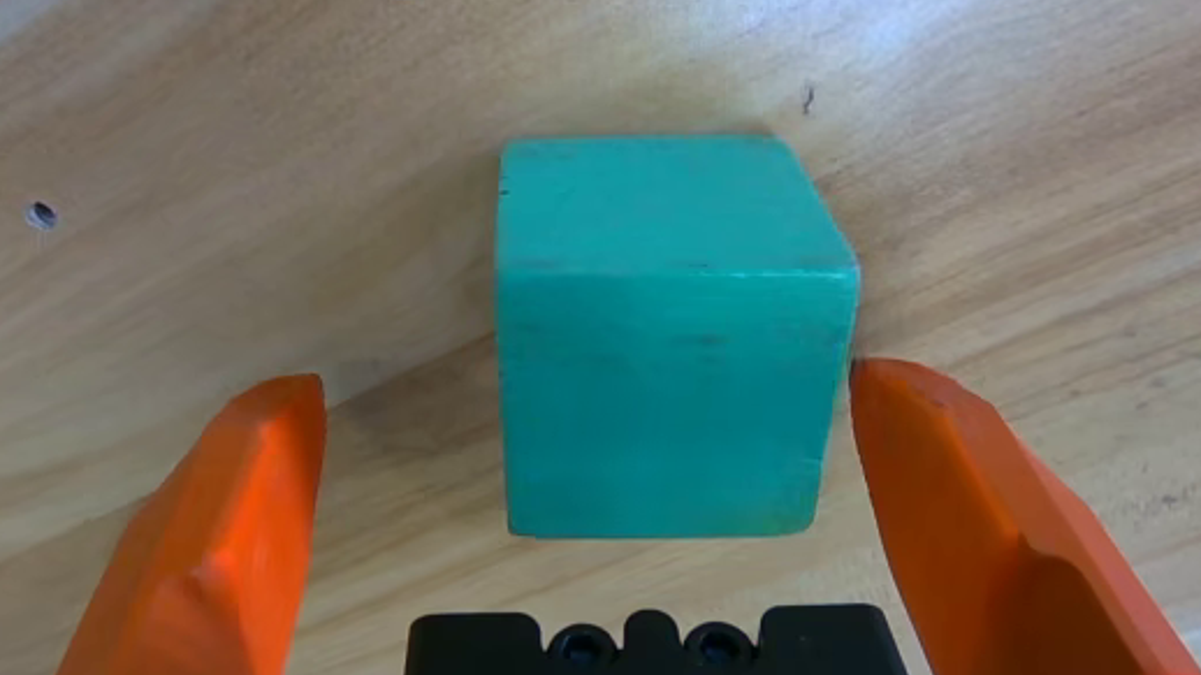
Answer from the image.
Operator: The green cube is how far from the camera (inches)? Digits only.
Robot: 3.9
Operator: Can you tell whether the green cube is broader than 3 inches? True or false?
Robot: False
